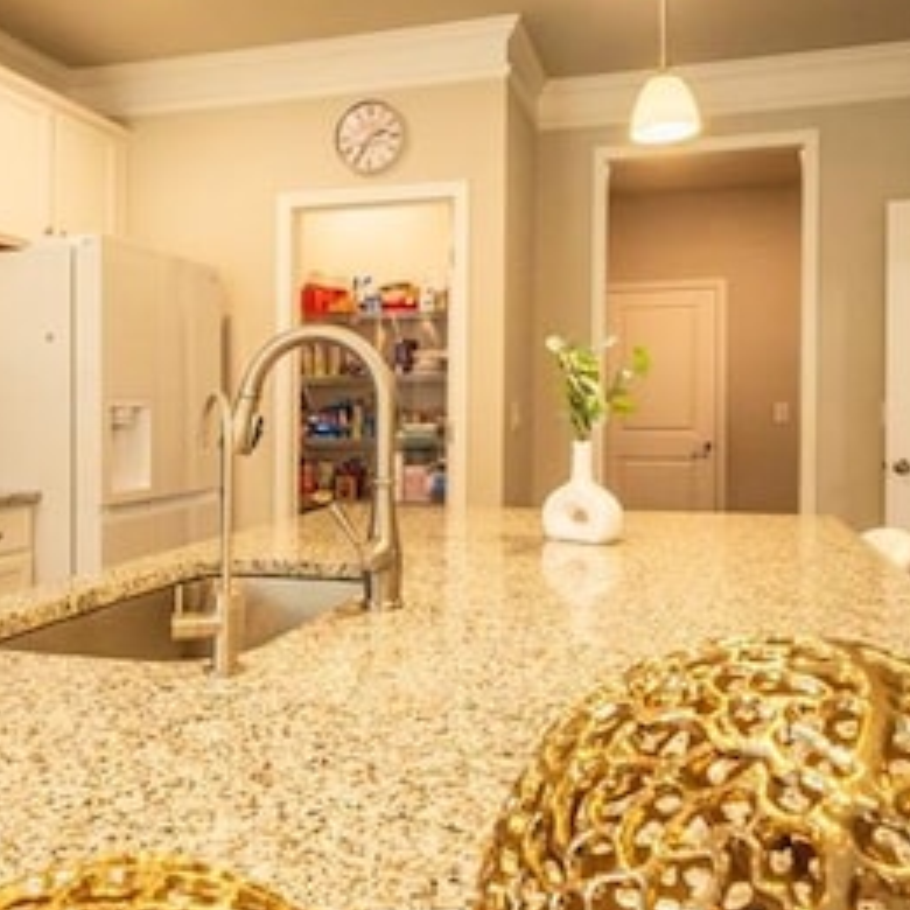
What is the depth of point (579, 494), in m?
2.03
